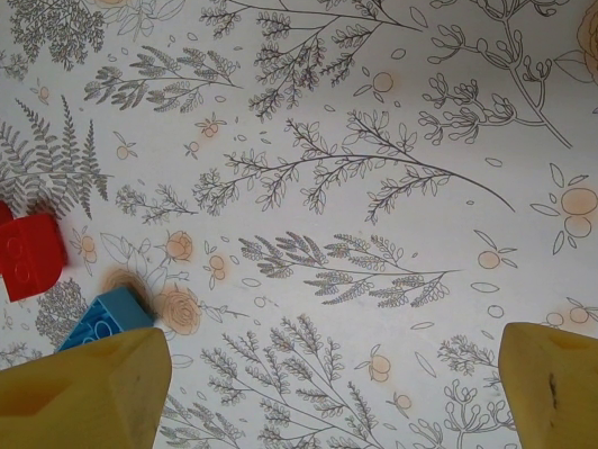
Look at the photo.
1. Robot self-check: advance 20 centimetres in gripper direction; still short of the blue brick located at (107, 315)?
No
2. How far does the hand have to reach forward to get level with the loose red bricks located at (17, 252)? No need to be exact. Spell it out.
Sixteen centimetres
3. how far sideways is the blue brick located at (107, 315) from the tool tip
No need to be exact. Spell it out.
Left: thirteen centimetres
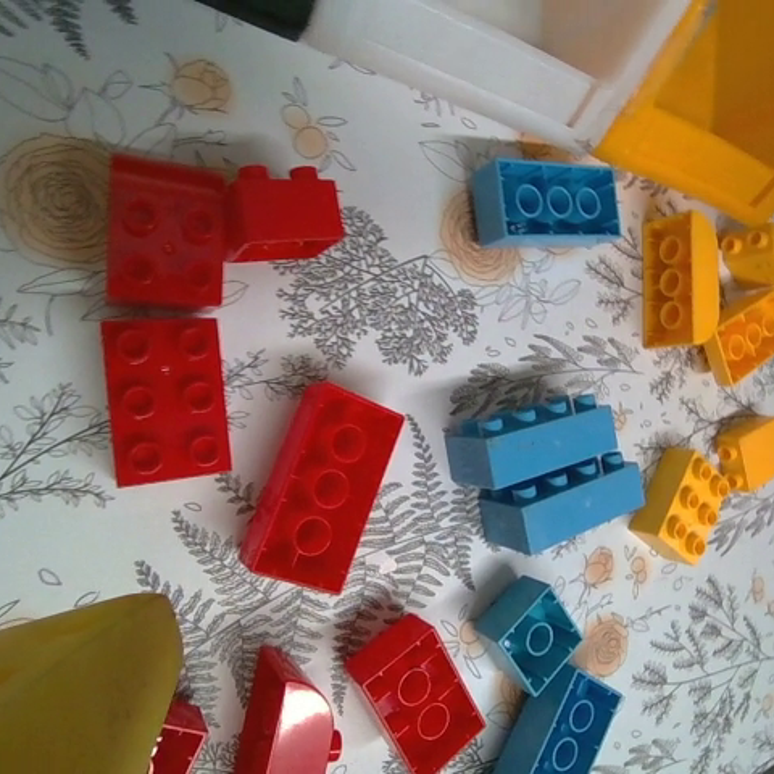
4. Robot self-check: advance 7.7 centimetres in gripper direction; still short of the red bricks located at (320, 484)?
Yes
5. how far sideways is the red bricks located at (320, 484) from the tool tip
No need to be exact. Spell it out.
Left: five centimetres
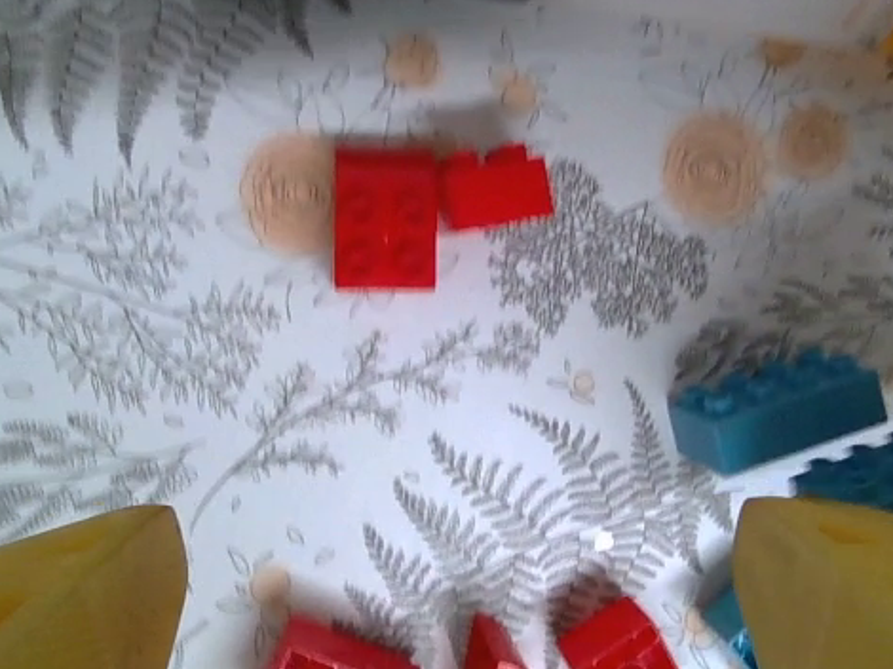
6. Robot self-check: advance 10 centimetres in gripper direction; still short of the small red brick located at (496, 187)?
Yes
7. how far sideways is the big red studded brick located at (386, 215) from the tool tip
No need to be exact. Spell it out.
Left: two centimetres
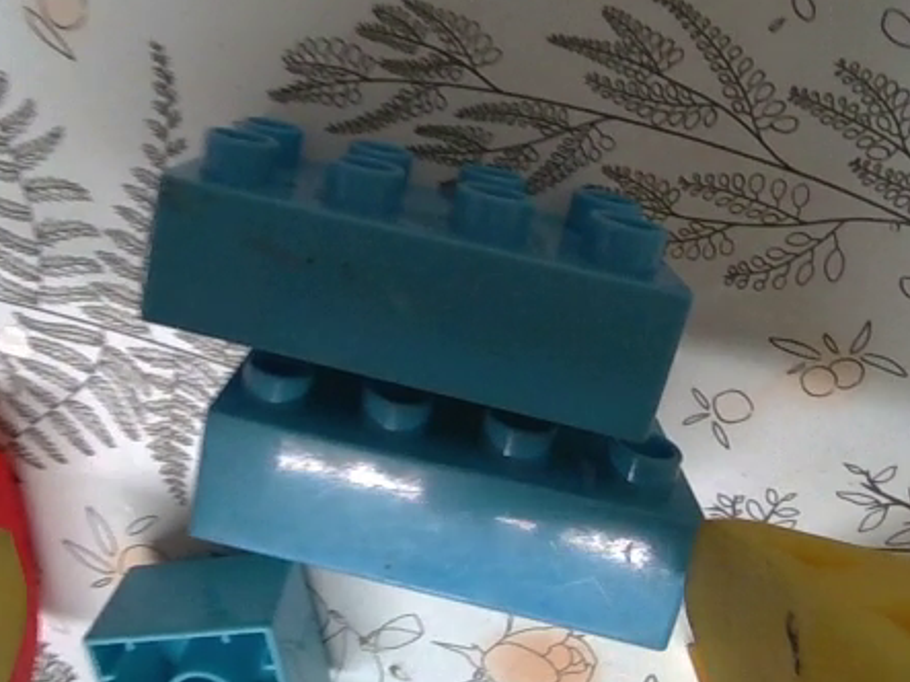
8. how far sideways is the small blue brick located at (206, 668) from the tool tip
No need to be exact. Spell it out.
Left: two centimetres
